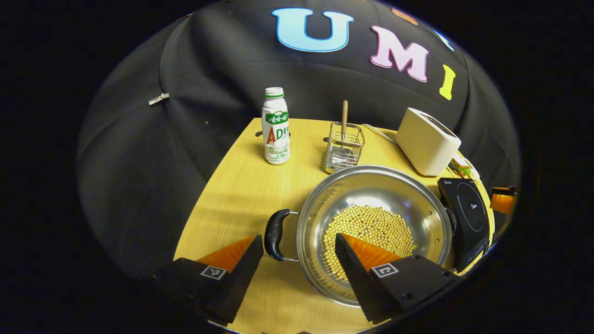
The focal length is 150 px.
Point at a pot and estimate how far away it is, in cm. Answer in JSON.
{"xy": [368, 184], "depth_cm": 26.9}
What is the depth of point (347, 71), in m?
0.459
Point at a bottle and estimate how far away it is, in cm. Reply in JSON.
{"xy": [275, 112], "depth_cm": 26.4}
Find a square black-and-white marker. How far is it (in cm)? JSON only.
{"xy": [215, 272], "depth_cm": 6.3}
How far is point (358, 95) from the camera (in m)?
0.544
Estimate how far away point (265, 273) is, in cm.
16.8
